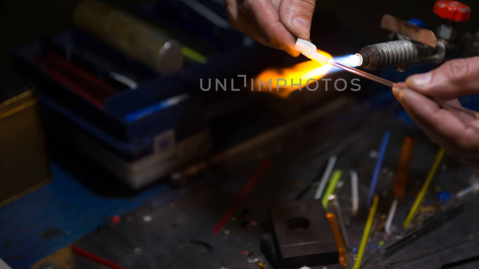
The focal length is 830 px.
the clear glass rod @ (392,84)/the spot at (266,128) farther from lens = the spot at (266,128)
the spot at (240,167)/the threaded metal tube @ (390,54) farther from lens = the spot at (240,167)
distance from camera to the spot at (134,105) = 64.8 cm
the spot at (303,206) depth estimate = 61.2 cm
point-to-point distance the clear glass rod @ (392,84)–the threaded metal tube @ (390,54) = 2.1 cm
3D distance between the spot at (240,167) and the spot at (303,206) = 8.8 cm
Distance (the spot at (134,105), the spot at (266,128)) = 14.0 cm
